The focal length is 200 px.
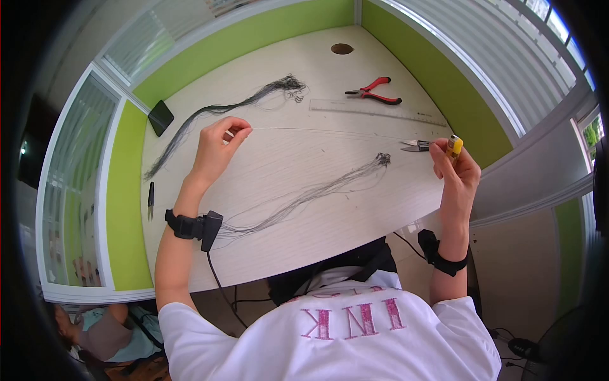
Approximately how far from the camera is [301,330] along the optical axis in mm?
191

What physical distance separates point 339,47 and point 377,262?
59.2 cm

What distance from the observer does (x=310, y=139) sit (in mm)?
367

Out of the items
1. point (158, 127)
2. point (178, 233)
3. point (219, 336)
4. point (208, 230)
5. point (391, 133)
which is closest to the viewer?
point (219, 336)

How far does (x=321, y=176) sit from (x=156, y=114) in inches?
23.07

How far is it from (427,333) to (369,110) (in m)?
0.40

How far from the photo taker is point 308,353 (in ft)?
0.51

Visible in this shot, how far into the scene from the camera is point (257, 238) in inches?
12.81

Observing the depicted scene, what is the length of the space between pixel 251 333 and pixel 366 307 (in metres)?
0.16

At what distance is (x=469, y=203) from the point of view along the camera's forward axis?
18.9cm

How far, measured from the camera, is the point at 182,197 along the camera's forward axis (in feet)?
0.83

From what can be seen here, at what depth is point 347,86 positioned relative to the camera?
1.280 feet

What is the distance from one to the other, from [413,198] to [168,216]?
42.8 centimetres

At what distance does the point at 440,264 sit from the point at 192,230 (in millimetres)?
414

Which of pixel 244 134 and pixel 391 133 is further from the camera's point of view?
pixel 391 133

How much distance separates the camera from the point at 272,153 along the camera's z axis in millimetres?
363

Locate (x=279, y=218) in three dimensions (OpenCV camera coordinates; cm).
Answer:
(-5.8, 5.4, 33.2)

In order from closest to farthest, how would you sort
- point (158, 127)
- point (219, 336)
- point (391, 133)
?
1. point (219, 336)
2. point (391, 133)
3. point (158, 127)

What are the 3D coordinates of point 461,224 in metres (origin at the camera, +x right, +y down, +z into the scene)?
(0.197, 0.049, 0.200)

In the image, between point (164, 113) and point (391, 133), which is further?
point (164, 113)

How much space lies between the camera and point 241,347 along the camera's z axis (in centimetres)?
16.2

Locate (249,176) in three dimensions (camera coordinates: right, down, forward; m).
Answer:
(-0.121, -0.021, 0.355)

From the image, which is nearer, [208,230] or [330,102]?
[208,230]
